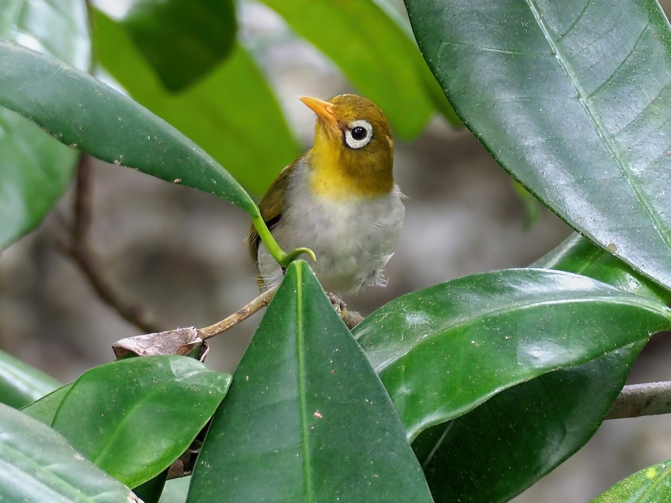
What's the z-distance of the bird at <336, 200> from the camera? 392 millimetres
Find the true width of the bird at <336, 200>. 45 millimetres
